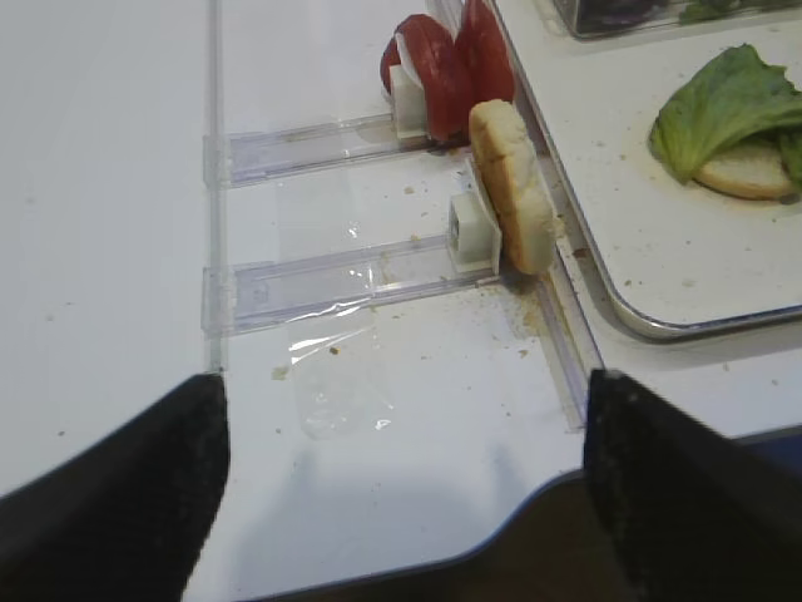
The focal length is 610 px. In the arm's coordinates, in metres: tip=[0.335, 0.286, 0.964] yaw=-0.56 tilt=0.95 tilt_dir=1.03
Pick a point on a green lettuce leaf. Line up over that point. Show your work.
Green lettuce leaf: at (742, 97)
Going straight down, the gripper lands at: (416, 550)
Gap right in the image ~ 0.187 m
Gap up in the image ~ 0.223 m
Image right, in the arm's axes = (cos(yaw), sin(yaw)) = (cos(-0.56), sin(-0.56)) = (0.847, -0.531)
Image up, in the arm's axes = (-sin(yaw), cos(yaw)) = (0.531, 0.847)
Move = gap right * image right + gap up * image up = 0.187 * (0.847, -0.531) + 0.223 * (0.531, 0.847) = (0.277, 0.090) m
Target = tip + move = (0.335, 0.286) + (0.277, 0.090) = (0.612, 0.376) m
Distance to move = sqrt(0.277**2 + 0.090**2) = 0.291 m
Lined up already (within 0.02 m)? 0.291 >= 0.02, so no
